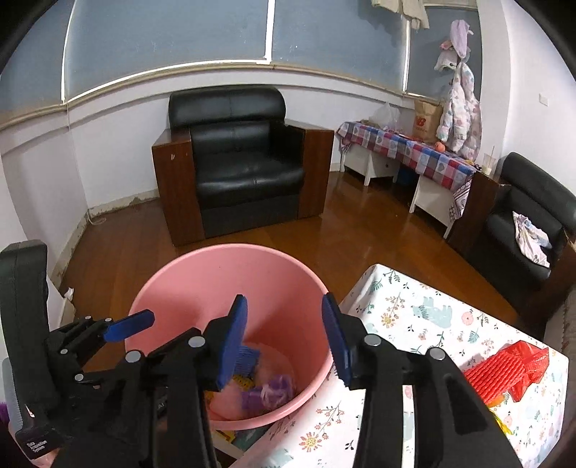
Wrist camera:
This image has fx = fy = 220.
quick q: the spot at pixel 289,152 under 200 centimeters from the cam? Yes
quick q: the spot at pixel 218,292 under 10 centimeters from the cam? No
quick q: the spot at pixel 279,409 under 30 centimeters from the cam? Yes
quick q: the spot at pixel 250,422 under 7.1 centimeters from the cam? No
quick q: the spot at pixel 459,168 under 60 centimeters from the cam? No
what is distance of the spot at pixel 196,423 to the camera 4.1 centimeters or so.
